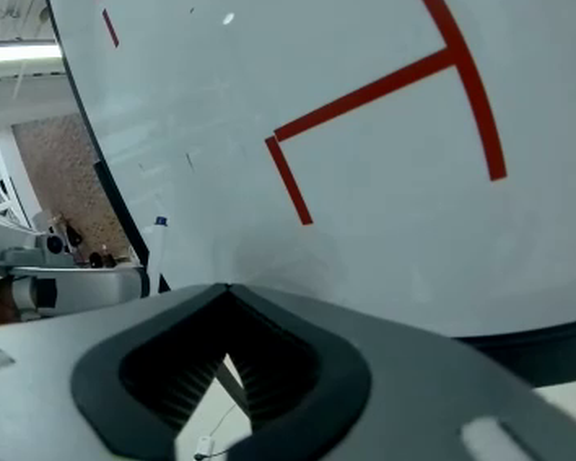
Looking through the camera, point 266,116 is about 17.7 centimeters away.
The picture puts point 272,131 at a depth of 18.3 centimeters.
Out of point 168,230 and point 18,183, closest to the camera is point 168,230.
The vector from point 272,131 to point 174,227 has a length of 23.1 centimeters.
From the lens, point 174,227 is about 33.7 centimeters away.
